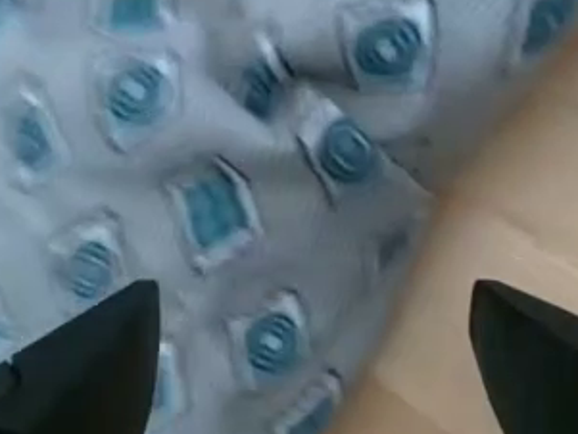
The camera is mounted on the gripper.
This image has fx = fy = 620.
Operator: the camera and the spot at column 169, row 62 more than 73mm apart? (Y/N)
Robot: Y
Operator: Going by depth from the camera, is the spot at column 196, row 317 the nearer one relative to the spot at column 540, row 379? (Y/N)
Robot: N
Operator: How far is it from the spot at column 408, row 12 over to the spot at column 196, row 317?
Robot: roughly 65mm
Operator: Report the depth value at the spot at column 298, row 114.
Robot: Somewhere near 103mm.
Operator: How much distance separates the camera from the spot at column 269, row 18?
Robot: I'd say 108mm.
Operator: please estimate depth for the spot at column 408, row 12
Robot: The spot at column 408, row 12 sits about 102mm away.
Operator: The spot at column 219, row 104 to the spot at column 269, row 18, how far?
Robot: Estimated: 18mm.
